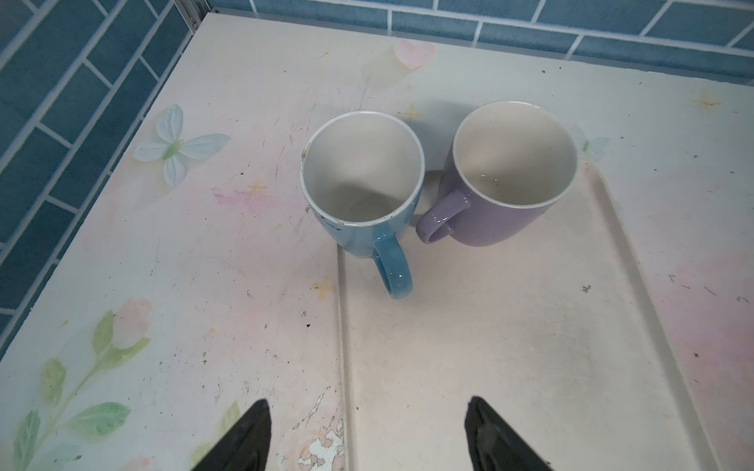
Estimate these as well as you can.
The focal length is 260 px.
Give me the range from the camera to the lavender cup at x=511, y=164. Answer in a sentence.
The depth is 25.1 cm.
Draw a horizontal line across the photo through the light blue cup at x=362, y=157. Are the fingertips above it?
No.
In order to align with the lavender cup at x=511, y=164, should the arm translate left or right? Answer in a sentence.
I'd say right.
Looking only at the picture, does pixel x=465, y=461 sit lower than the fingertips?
Yes.
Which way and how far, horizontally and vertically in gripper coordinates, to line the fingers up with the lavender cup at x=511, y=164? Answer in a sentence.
Aligning the claw with the lavender cup at x=511, y=164 in gripper coordinates takes 13.7 cm to the right and 4.3 cm up.
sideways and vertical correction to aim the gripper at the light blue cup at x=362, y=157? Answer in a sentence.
Translate 0.5 cm to the left and 5.4 cm up.
